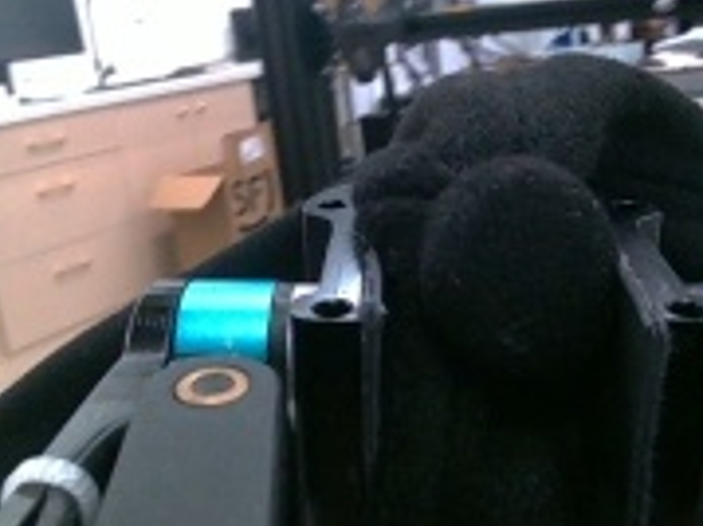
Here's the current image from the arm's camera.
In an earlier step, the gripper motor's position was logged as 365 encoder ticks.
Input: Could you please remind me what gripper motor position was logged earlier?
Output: 365 encoder ticks
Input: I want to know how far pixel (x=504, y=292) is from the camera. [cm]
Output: 9 centimetres
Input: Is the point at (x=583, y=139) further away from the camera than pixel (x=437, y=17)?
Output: nope
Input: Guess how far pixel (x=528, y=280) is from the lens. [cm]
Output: 9 centimetres
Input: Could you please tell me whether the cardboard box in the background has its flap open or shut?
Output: The box's flap is open.
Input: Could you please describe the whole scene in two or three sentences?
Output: A black mechanical gripper with a bright turquoise cylindrical part is in the foreground, with soft, fuzzy black material between and behind its jaws. In the blurry background there are light wooden drawers under a pale countertop, with a brown cardboard box beside them.
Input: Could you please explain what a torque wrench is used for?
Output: A torque wrench is used to tighten bolts or nuts to a specific, controlled torque.
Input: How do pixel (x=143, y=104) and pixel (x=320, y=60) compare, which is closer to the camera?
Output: pixel (x=320, y=60)
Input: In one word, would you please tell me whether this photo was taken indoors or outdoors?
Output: Indoors
